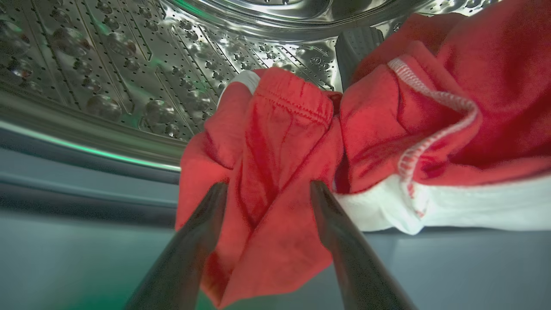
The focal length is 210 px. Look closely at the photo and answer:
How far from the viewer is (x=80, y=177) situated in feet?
0.32

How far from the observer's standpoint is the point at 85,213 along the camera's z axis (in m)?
0.10

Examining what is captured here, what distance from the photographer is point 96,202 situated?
0.10m

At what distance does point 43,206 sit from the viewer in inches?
3.35

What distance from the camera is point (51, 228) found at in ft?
0.28

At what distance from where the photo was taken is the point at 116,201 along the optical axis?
10.6cm

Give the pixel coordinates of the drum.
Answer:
(128, 64)
